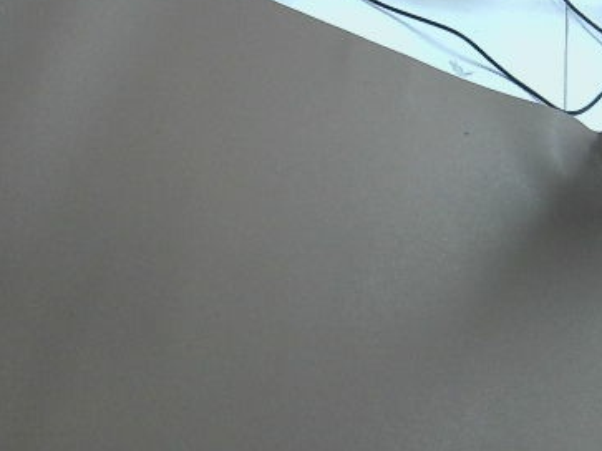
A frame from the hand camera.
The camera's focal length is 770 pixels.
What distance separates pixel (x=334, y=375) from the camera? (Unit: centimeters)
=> Around 33.9 cm
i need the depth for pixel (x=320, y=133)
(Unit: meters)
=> Around 0.403 m
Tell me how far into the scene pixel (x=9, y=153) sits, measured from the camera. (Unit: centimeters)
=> Around 34.3 cm
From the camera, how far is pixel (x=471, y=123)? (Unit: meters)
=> Around 0.441 m
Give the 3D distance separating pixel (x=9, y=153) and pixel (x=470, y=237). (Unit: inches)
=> Around 9.0 in
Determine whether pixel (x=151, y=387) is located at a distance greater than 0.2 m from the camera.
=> Yes
